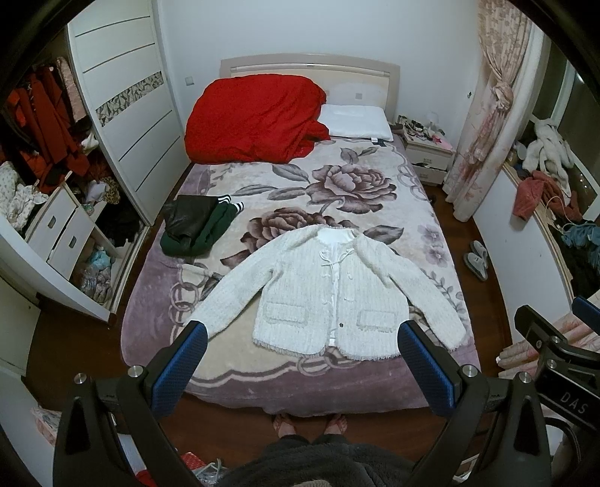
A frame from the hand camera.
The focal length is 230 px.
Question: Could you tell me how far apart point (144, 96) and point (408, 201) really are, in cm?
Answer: 189.8 centimetres

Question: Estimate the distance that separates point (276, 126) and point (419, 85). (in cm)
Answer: 121.2 centimetres

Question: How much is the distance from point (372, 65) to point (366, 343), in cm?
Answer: 172.2 centimetres

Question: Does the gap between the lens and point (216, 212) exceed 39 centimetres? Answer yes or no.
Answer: yes

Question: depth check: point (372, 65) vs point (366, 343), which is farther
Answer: point (372, 65)

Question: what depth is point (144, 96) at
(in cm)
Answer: 109.9 centimetres

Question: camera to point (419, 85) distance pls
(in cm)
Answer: 125.1 centimetres

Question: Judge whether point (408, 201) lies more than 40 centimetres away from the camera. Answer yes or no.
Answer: yes

